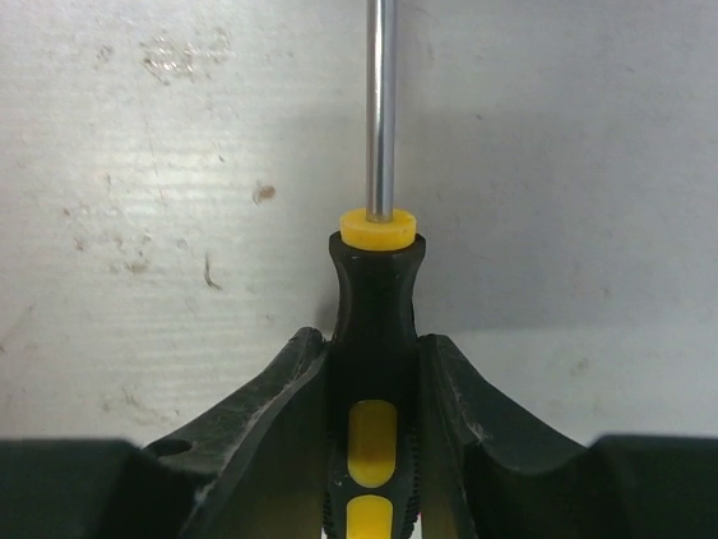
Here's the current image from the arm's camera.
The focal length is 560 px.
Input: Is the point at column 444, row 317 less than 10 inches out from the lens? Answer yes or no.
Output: Yes
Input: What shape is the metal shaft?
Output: Long, thin and straight
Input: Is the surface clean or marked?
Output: The surface is marked with scuffs and small brown spots.
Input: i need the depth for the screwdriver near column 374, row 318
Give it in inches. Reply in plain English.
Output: The estimated depth of the screwdriver near column 374, row 318 from the camera is 4.6 inches.
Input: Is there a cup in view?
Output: No, there is no cup in view.
